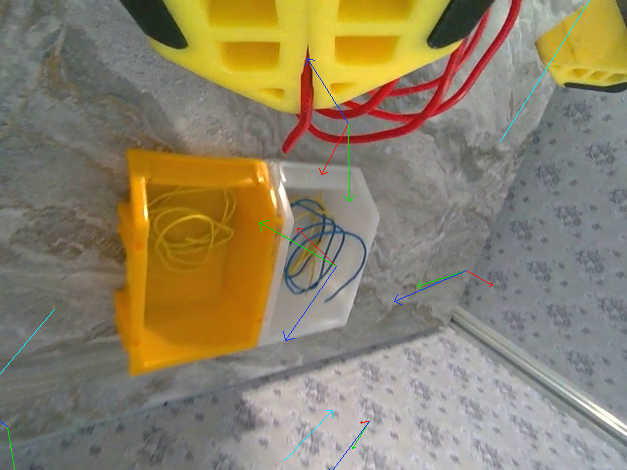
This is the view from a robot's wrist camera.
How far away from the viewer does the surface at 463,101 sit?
530 mm or so.

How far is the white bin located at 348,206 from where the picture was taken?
That's 427 mm.

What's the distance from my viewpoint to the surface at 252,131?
370 mm.

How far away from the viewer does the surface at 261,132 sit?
That's 375 mm.

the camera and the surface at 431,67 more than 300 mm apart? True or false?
true

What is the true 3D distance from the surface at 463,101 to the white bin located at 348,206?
Just about 252 mm.

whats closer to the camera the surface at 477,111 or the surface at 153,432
The nearer one is the surface at 153,432.

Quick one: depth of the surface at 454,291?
It's 772 mm away.

